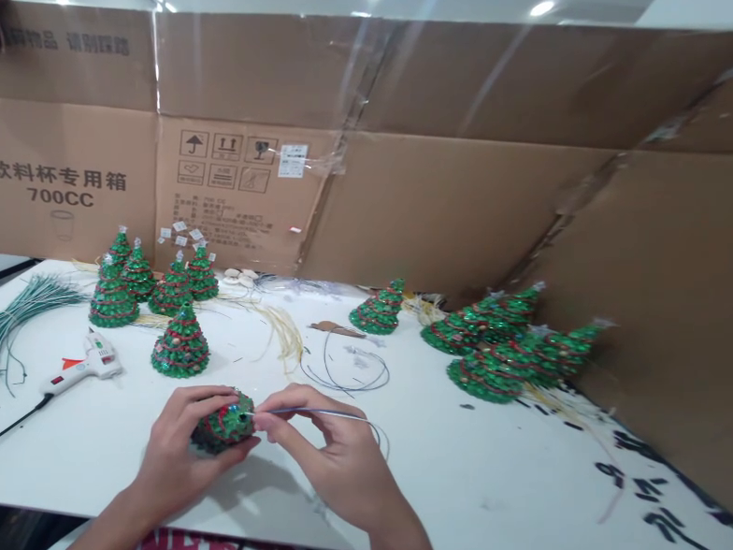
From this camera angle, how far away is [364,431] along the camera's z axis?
257 mm

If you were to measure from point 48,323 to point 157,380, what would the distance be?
0.883 ft

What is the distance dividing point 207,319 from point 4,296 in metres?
0.43

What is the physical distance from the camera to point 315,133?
1.862 ft

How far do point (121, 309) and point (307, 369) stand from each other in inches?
14.99

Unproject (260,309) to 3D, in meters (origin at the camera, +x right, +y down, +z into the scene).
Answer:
(-0.229, 0.111, 0.677)

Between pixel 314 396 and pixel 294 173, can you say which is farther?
pixel 294 173

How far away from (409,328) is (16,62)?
111.2cm

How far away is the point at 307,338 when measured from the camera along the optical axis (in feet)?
2.12

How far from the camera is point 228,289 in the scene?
69.2cm

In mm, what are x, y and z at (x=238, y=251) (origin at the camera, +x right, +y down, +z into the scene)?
(-286, -75, 674)

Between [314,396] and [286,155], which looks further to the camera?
[286,155]

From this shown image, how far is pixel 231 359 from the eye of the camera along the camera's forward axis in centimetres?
49.7

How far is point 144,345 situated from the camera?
1.436ft

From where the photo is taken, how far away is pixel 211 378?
1.451 ft

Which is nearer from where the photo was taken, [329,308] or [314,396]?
[314,396]

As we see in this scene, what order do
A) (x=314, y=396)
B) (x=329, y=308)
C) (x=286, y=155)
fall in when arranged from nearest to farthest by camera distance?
(x=314, y=396) < (x=286, y=155) < (x=329, y=308)

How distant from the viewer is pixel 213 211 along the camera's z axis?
0.61m

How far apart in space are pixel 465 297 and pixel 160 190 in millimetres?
854

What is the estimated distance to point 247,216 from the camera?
63.4 centimetres

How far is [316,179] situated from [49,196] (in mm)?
636

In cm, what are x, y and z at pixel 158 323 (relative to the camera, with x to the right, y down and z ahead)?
(-39.5, 13.9, 50.1)

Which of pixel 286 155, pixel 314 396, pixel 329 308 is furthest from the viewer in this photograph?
pixel 329 308
